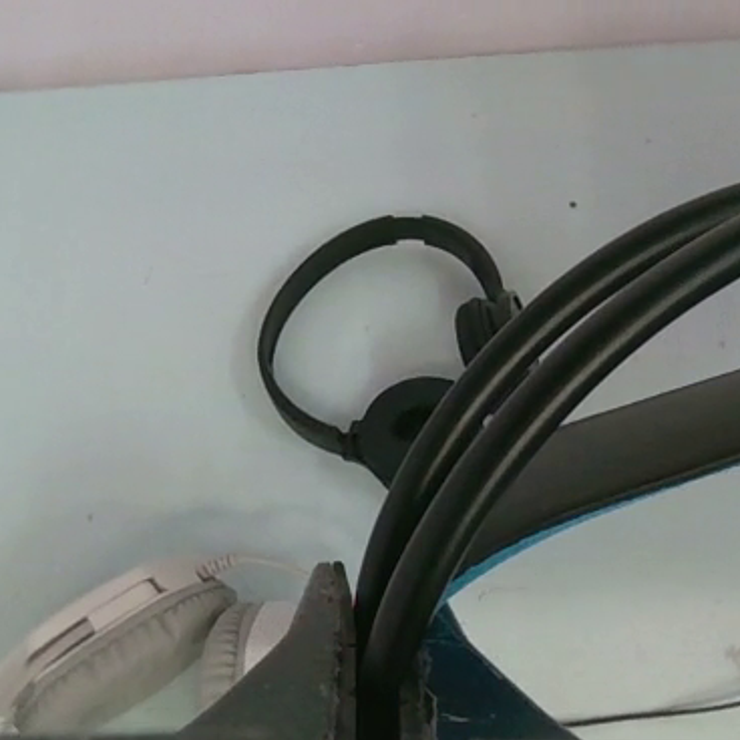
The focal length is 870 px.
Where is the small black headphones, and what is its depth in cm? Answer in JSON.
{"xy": [375, 443], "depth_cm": 47.4}
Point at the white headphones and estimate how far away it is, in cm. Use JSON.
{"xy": [161, 622], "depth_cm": 38.7}
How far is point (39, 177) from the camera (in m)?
0.60
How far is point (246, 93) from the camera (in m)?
0.62
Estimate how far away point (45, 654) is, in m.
0.38
